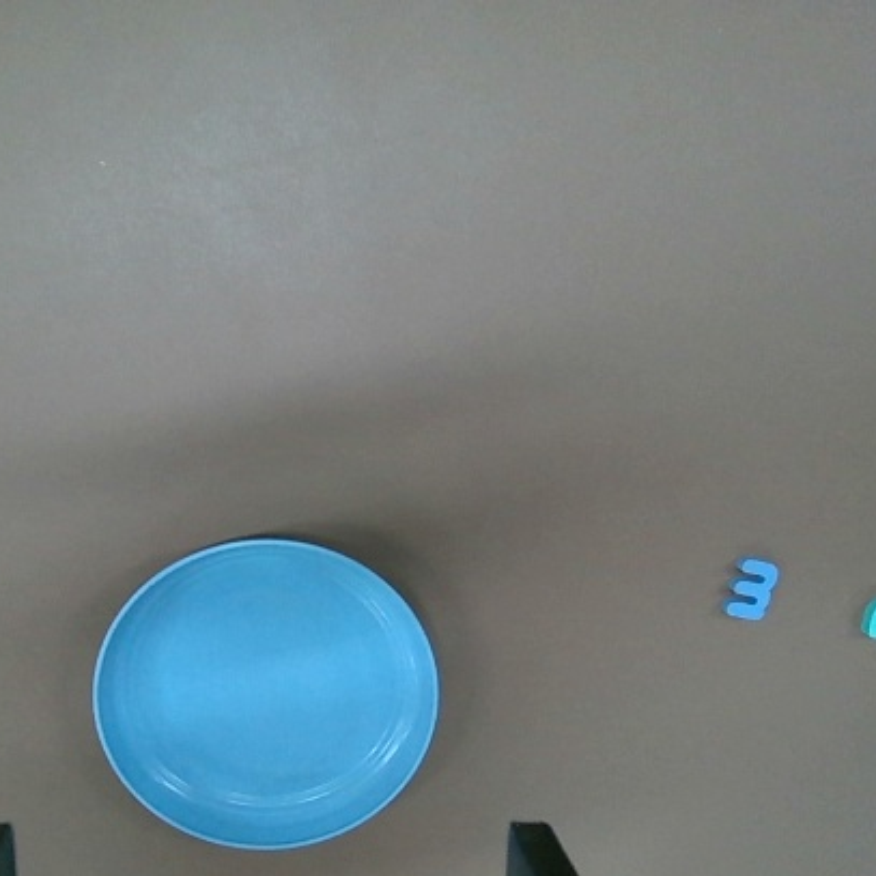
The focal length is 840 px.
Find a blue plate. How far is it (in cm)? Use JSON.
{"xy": [270, 679], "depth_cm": 49.4}
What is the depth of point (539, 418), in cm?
46.7
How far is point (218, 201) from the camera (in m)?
0.429
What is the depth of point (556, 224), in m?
0.440
